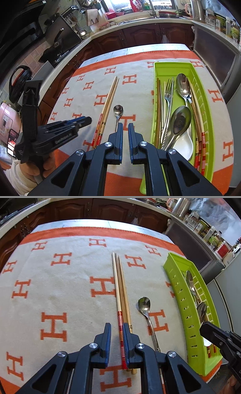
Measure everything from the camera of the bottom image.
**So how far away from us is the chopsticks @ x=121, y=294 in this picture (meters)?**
The camera is 0.181 m from the chopsticks @ x=121, y=294.

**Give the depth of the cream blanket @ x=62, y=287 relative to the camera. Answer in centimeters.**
16.1 cm, roughly.

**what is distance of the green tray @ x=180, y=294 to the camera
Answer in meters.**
Looks like 0.201 m.

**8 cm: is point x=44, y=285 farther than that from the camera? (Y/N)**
Y

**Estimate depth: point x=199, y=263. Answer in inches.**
That's 21.4 in.

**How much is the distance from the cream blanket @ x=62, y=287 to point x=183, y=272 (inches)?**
They're about 13.4 in apart.

